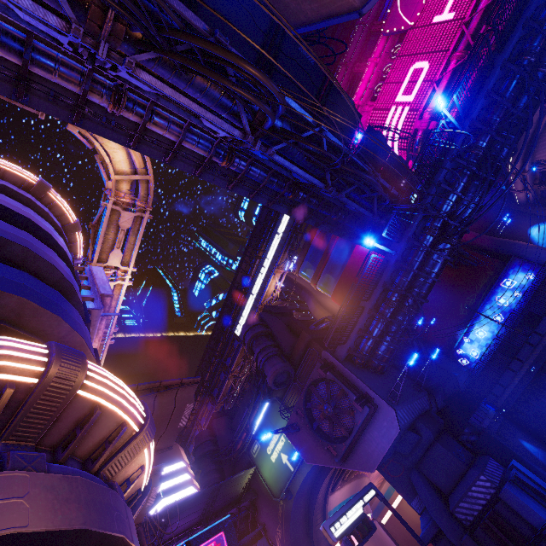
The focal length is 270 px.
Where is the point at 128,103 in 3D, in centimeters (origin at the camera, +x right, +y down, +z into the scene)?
(-537, -629, 1014)

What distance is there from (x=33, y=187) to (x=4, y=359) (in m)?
13.4

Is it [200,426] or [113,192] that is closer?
[113,192]

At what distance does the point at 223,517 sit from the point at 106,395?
28.3 meters

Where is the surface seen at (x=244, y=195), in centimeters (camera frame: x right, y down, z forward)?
(-166, -448, 1583)

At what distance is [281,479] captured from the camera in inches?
1000

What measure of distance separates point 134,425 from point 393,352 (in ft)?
57.8

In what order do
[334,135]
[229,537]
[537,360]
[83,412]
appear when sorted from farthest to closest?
[229,537], [537,360], [334,135], [83,412]

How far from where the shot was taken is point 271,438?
26.9m

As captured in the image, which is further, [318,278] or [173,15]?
[318,278]

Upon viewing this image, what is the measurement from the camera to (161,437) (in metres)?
11.8

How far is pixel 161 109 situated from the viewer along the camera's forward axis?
460 inches

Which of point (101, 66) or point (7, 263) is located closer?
point (7, 263)

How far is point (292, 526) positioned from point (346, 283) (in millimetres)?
28828

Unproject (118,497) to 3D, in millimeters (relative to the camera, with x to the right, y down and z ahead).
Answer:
(-2426, 3522, 4277)

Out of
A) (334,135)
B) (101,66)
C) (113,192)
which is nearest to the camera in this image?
(101,66)

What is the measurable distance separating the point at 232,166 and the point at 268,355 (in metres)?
17.9

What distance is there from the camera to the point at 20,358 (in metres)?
3.76

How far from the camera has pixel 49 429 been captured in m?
4.06

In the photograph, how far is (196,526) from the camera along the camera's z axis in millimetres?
23250

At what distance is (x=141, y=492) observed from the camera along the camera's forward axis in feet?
20.0

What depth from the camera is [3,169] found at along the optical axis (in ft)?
40.2

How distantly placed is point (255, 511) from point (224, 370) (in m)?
31.3
